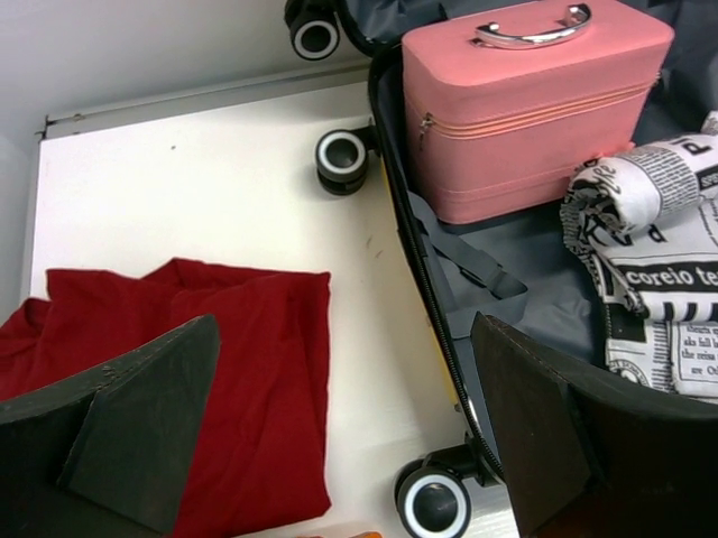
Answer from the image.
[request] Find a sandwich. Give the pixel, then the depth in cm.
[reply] No sandwich in view.
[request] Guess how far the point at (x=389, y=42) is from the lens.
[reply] 39.5 centimetres.
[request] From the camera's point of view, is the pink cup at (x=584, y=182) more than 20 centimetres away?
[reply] Not found.
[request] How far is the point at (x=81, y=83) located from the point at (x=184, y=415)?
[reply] 57.1 centimetres.
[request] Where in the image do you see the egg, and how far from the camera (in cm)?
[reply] Not in the image.
